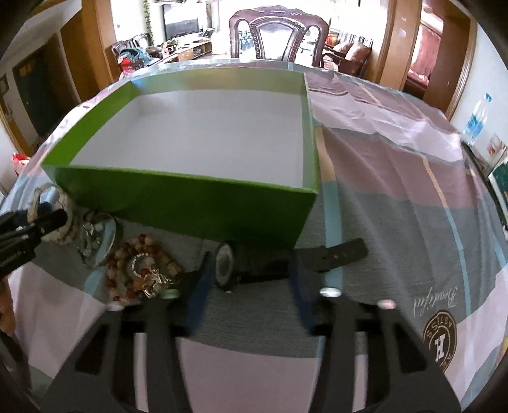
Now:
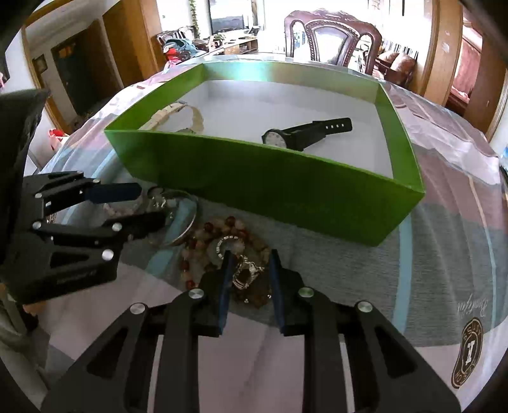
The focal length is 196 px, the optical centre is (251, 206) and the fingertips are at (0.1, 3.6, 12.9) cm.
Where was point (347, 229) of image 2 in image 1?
[256, 236]
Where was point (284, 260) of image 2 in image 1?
[189, 272]
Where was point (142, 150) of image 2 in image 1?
[72, 181]
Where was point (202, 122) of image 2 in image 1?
[130, 141]
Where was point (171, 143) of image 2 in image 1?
[95, 175]
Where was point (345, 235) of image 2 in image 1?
[254, 242]
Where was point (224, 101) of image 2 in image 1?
[154, 115]
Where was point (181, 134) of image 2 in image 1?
[101, 167]
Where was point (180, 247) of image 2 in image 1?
[105, 267]
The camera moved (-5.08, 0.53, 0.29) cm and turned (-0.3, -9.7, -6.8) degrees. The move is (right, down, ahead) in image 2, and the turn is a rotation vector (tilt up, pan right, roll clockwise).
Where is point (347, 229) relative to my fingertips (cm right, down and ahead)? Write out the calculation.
Match in image 1: (256, 236)
Lens distortion: too large to triangulate
Depth ≈ 12.9 cm
Right of the camera ≈ 7.0 cm
Down from the camera ≈ 1.6 cm
Offset = (right, down, depth) - fingertips = (7.0, 1.6, 12.9) - (0.1, 3.6, 12.9) = (6.9, -2.0, 0.0) cm
Between the fingers? no
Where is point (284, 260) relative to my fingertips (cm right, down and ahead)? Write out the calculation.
Match in image 1: (189, 272)
Lens distortion: too large to triangulate
Depth ≈ 13.9 cm
Right of the camera = (x - centre x) × depth / focal length = (284 - 251) × 13.9 / 196 = 2.3 cm
Down from the camera = (y - centre y) × depth / focal length = (260 - 206) × 13.9 / 196 = 3.8 cm
Offset = (right, down, depth) - fingertips = (2.3, 3.8, 13.9) - (0.1, 3.6, 12.9) = (2.2, 0.2, 1.0) cm
Between the fingers? maybe
